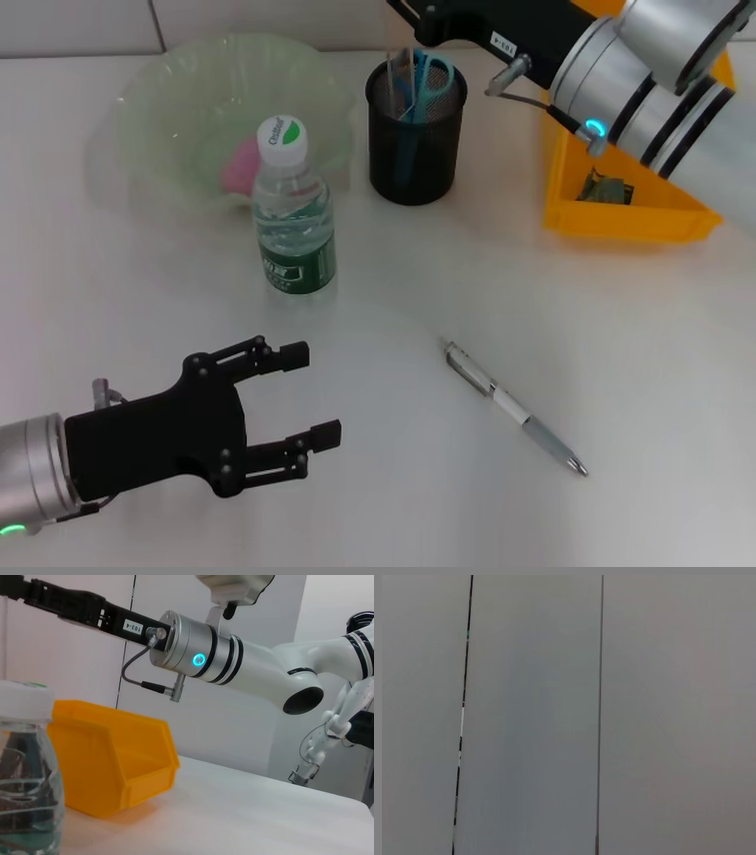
Question: Note to self: check how much farther the plain grey wall at pixel (534, 715) is from the camera than point (655, 645). Answer in centimetres.
Answer: Around 16.2 cm, I think.

Question: Tell me how far into the scene point (627, 844) sits, measured from the camera. Answer in centimetres.
Answer: Point (627, 844) sits about 43.3 cm away.

Question: Tell me the distance from the viewpoint to point (707, 809). Answer in centimetres.
Answer: About 36.6 cm.

Question: Let me know the depth of point (681, 587). Answer in centimetres.
Answer: 41.1 cm, roughly.

Question: Answer this for the image: point (586, 708) closer to the camera than point (703, 676)? Return a boolean.
Answer: false

Question: Please determine how far apart point (627, 844) and the plain grey wall at pixel (534, 715) are. Answer in centimetres.
Answer: Roughly 25.8 cm.

